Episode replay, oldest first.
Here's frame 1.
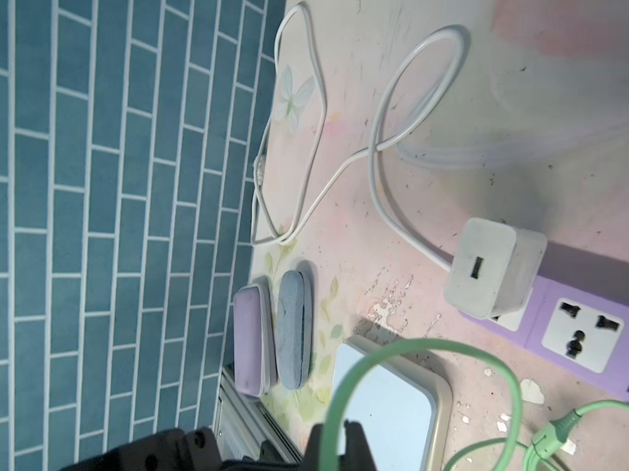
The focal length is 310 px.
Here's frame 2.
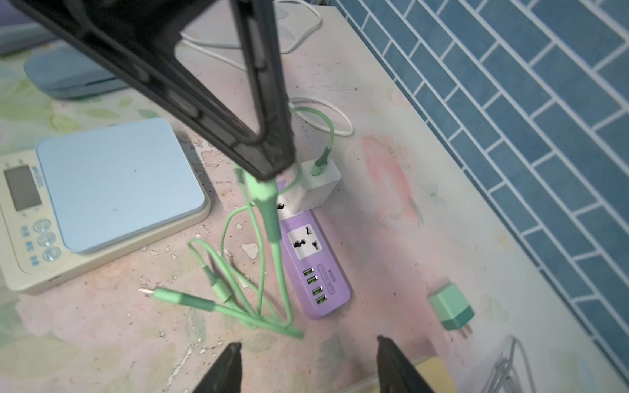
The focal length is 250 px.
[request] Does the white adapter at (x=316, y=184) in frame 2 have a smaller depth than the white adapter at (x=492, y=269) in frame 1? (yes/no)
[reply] No
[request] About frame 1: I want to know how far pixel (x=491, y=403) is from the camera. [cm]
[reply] About 24.7 centimetres
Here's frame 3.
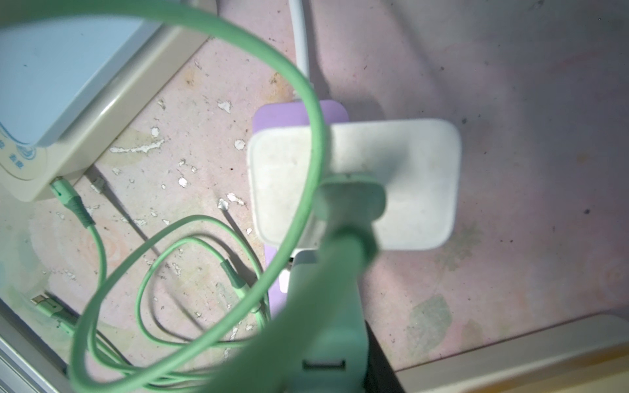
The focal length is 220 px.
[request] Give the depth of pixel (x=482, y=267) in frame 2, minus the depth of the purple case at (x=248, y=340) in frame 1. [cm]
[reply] -9.3 centimetres
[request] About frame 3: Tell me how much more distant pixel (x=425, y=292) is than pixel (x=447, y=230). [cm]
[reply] About 9.8 centimetres
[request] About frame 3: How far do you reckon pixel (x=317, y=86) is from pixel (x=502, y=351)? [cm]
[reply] About 21.6 centimetres
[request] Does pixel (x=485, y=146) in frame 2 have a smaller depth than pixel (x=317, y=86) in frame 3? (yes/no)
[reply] No
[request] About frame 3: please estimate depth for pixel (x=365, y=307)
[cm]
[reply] About 16.5 centimetres
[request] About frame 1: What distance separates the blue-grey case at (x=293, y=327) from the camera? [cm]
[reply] About 42.7 centimetres
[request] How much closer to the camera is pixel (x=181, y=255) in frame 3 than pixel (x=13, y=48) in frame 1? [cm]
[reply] 27.0 centimetres
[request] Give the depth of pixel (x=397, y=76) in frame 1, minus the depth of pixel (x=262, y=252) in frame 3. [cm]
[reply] 19.2 centimetres
